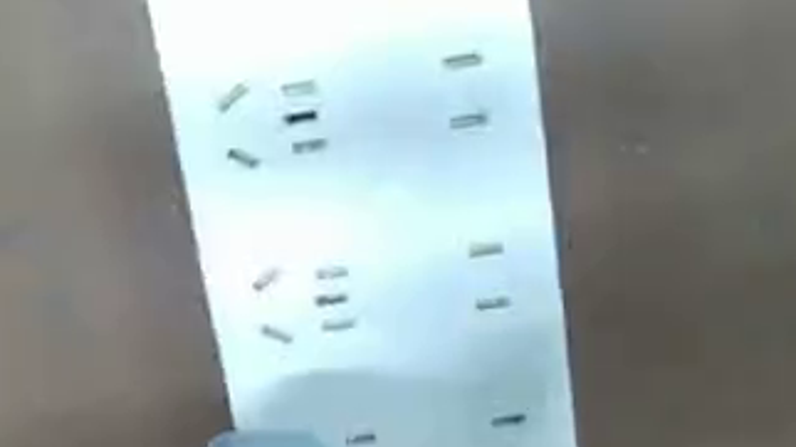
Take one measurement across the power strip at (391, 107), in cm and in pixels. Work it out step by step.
Real size ~ 7.9 cm
Edge pixels: (176, 133), (537, 90)
Size in pixels = sqrt((537 - 176)**2 + (133 - 90)**2) = 364 px
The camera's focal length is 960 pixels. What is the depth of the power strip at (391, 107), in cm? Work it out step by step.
Depth = focal length * real size / size in pixels = 960 * 7.9 / 364 = 20.8 cm
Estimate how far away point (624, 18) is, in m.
0.219
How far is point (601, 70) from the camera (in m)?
0.223
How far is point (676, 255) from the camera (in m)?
0.233
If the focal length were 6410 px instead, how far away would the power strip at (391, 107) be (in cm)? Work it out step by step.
Depth = focal length * real size / size in pixels = 6410 * 7.9 / 364 = 139.1 cm
